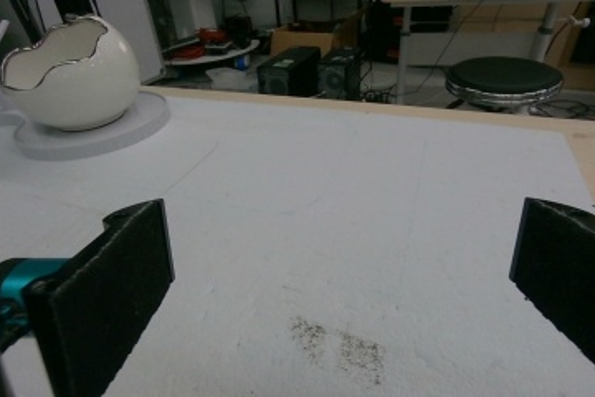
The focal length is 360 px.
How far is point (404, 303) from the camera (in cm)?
19.8
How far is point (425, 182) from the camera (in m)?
0.29
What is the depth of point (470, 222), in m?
0.25
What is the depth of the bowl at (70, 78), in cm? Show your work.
True size ≈ 12.2 cm
Edge pixels: (22, 110), (130, 46)
Size in pixels = sqrt((130 - 22)^2 + (110 - 46)^2) = 126 px
Depth = focal length * true size / size in pixels = 360 * 12.2 / 126 = 34.9 cm
